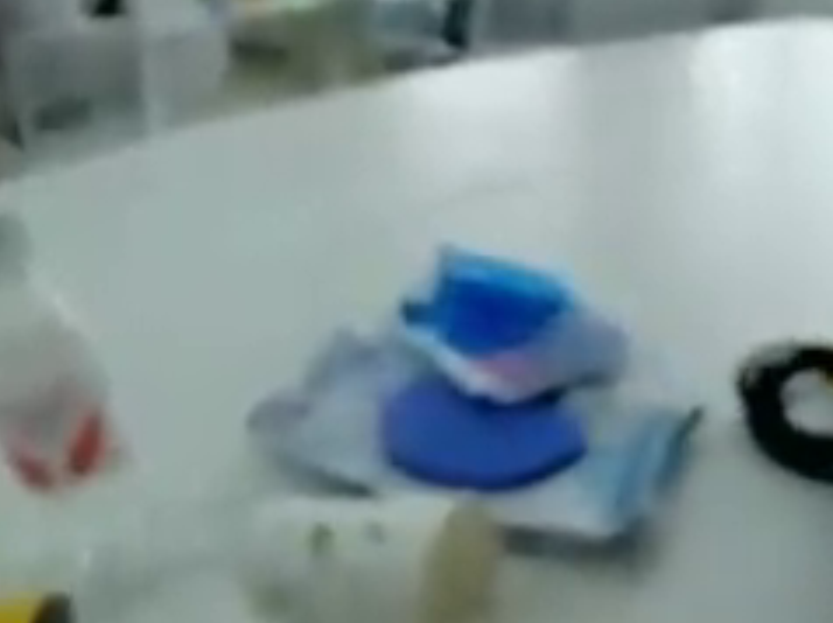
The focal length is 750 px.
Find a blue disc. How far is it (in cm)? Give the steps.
Pixel: (456, 442)
Opposite edges: (384, 419), (576, 459)
Size in the image = sqrt((576 - 384)^2 + (459 - 419)^2) = 196 px
Actual size ≈ 10.1 cm
Depth = focal length * actual size / size in the image = 750 * 10.1 / 196 = 38.6 cm
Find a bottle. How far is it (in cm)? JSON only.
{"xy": [36, 379], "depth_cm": 24.2}
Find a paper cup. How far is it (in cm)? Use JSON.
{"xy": [379, 582], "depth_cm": 22.9}
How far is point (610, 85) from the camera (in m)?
1.166
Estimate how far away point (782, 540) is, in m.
0.301
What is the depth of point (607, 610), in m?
0.278
